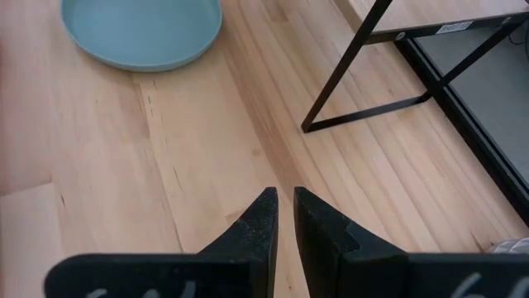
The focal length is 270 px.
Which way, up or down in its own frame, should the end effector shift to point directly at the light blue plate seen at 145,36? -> up
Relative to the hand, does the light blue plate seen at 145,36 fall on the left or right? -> left
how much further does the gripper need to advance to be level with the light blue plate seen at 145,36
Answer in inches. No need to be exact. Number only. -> 10
